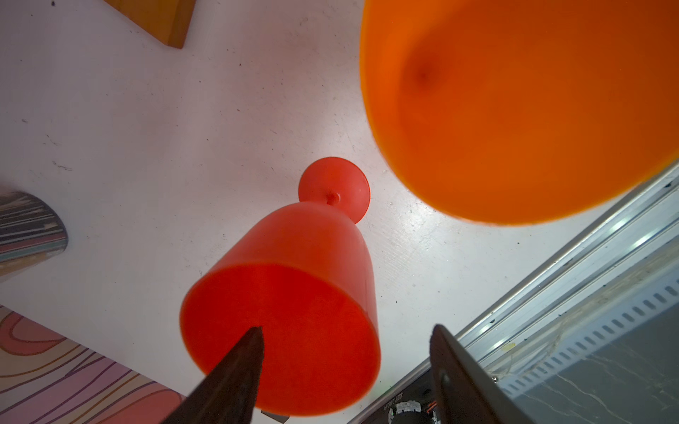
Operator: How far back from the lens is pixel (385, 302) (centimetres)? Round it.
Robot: 29
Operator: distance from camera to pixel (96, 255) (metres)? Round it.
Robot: 0.32
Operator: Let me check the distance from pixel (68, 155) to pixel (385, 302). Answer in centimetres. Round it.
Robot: 39
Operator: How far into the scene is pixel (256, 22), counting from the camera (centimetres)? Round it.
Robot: 20
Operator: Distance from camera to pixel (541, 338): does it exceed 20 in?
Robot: Nope.
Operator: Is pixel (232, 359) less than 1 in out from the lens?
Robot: Nope.
